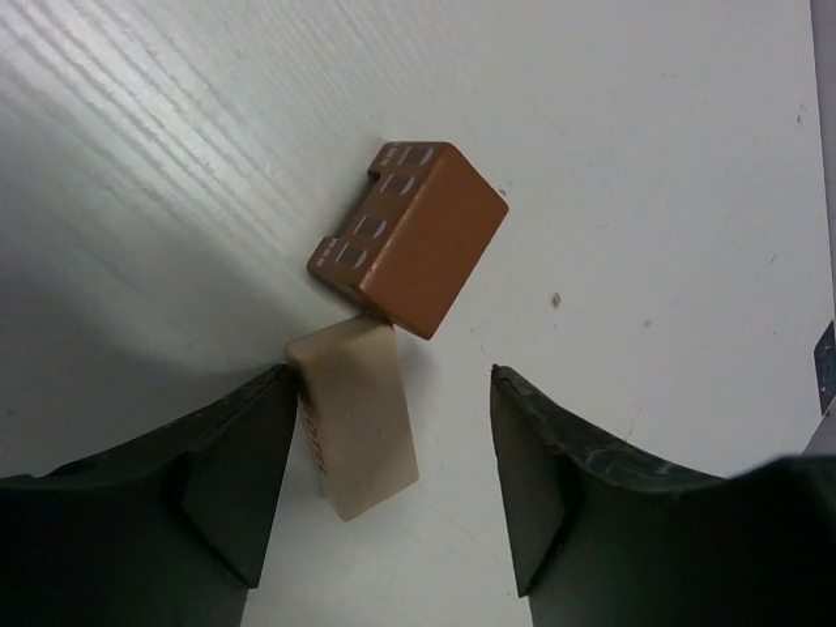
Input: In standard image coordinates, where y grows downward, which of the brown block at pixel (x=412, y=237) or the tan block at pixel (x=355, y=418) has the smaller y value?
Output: The brown block.
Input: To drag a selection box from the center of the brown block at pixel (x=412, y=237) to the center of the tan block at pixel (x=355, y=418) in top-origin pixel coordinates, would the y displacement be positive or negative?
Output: Positive.
